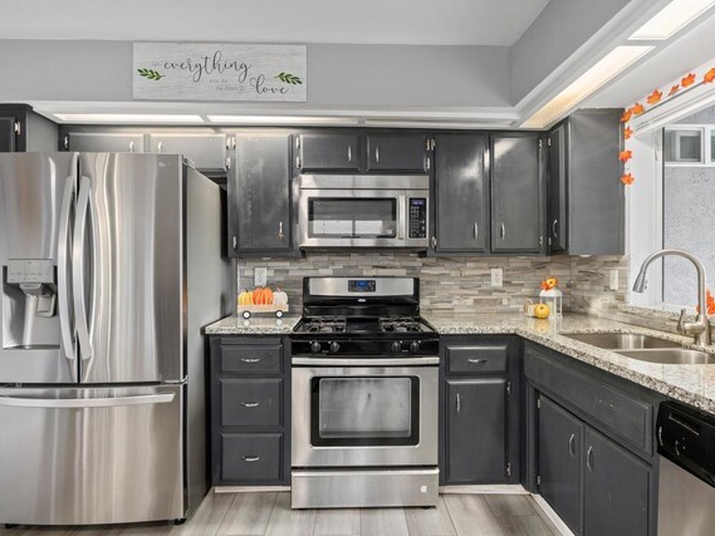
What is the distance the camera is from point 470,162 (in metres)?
2.96

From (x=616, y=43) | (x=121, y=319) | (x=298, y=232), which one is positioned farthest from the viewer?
(x=298, y=232)

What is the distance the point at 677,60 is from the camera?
2000 mm

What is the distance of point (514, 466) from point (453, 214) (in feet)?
4.96

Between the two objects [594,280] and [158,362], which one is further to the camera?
[594,280]

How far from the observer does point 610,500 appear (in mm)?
1693

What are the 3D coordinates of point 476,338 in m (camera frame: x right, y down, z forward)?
(0.65, 0.39, 2.55)

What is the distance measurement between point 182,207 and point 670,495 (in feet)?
7.24

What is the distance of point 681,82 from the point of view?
2.15 metres

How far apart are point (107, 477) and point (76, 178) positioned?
1.41 m

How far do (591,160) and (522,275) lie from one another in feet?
3.09

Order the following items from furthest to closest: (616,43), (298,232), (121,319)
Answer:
1. (298,232)
2. (121,319)
3. (616,43)

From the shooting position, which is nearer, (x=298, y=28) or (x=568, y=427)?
(x=568, y=427)

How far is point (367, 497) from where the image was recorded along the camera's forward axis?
8.08 feet

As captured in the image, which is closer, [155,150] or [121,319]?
[121,319]

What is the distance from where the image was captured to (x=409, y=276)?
3.20 metres

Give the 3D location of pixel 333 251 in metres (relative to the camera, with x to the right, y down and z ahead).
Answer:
(-0.16, -0.11, 3.10)

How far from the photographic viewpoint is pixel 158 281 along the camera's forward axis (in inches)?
87.8

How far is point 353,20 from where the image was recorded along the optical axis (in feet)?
8.24

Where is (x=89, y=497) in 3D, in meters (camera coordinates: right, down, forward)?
(-1.26, 1.08, 2.23)

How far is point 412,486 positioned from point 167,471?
1.23 meters

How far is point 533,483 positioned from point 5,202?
9.73 ft

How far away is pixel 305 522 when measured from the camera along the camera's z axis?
2348 millimetres
